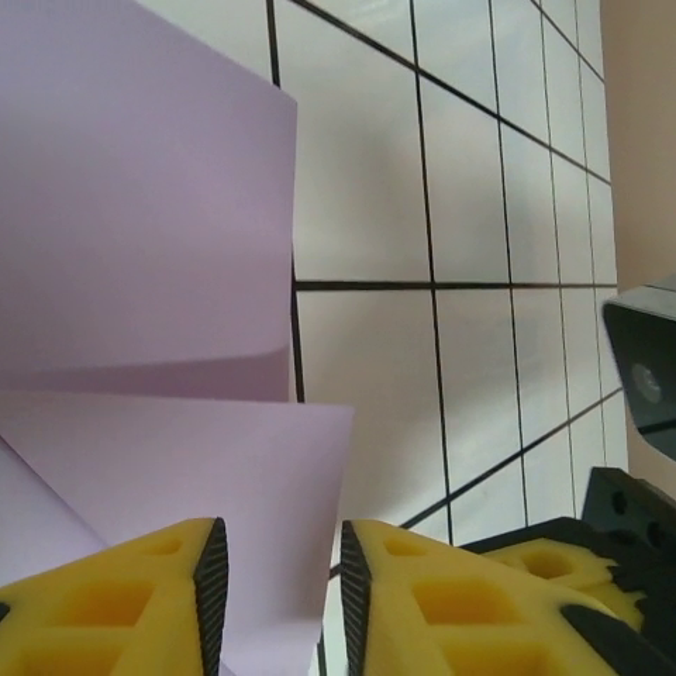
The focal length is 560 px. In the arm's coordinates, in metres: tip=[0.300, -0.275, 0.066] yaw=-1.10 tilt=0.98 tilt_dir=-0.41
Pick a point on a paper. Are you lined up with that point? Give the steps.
Paper: pixel (107, 402)
Going straight down, the gripper lands at: (101, 502)
Offset right in the picture ≈ 0.000 m
Offset up in the picture ≈ 0.024 m
Picture right, in the arm's axes = (cos(yaw), sin(yaw)) = (cos(-1.10), sin(-1.10)) = (0.454, -0.891)
Picture up, in the arm's axes = (-sin(yaw), cos(yaw)) = (0.891, 0.454)
Move = offset right × picture right + offset up × picture up = 0.000 × (0.454, -0.891) + 0.024 × (0.891, 0.454) = (0.021, 0.011) m
Target = tip + move = (0.300, -0.275) + (0.021, 0.011) = (0.321, -0.264) m
Length of the move = √(0.021² + 0.011²) = 0.024 m
Lined up (within 0.02 m)? 0.024 ≥ 0.02, so no
